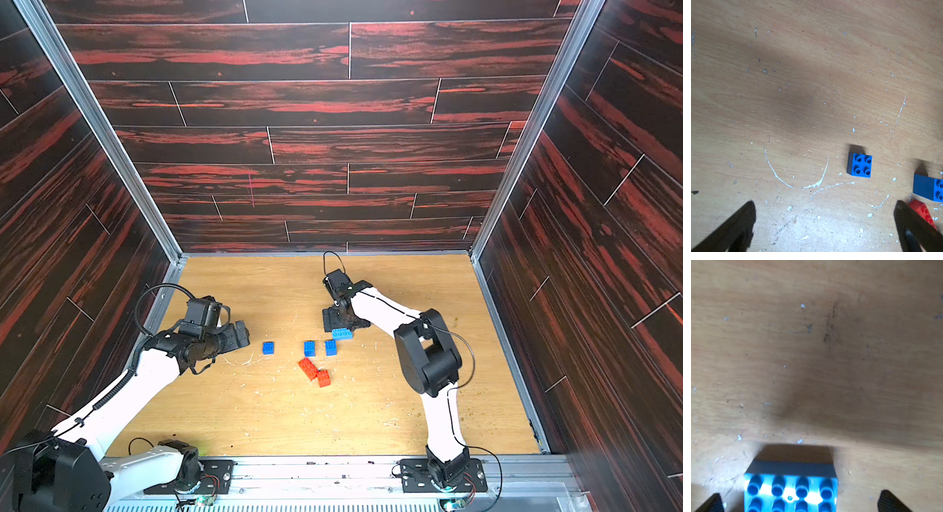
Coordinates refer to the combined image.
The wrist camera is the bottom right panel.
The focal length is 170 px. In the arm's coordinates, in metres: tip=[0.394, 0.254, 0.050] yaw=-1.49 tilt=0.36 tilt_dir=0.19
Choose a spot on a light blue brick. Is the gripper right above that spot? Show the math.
Light blue brick: at (789, 499)
Going straight down, the gripper lands at: (798, 483)
Error right in the image ~ -0.007 m
Error up in the image ~ -0.012 m
Image right, in the arm's axes = (cos(yaw), sin(yaw)) = (cos(-1.49), sin(-1.49)) = (0.081, -0.997)
Image up, in the arm's axes = (-sin(yaw), cos(yaw)) = (0.997, 0.081)
Move = error right * image right + error up * image up = -0.007 * (0.081, -0.997) + (-0.012) * (0.997, 0.081) = (-0.013, 0.006) m
Goal = tip + move = (0.394, 0.254) + (-0.013, 0.006) = (0.381, 0.260) m
Length of the move = sqrt((-0.013)**2 + 0.006**2) = 0.014 m
Lined up (within 0.02 m)? 0.014 < 0.02, so yes
